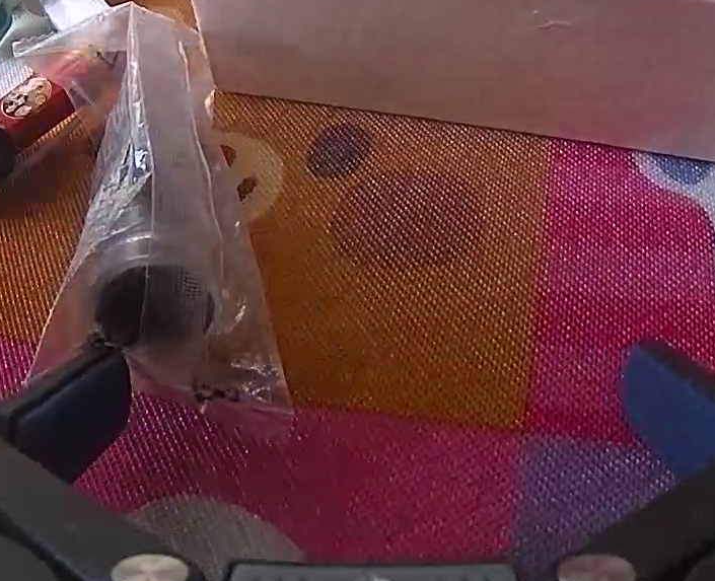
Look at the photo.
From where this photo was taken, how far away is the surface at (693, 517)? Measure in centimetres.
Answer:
6.6
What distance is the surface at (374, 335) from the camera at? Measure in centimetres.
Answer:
17.2
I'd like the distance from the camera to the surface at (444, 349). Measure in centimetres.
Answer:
16.8
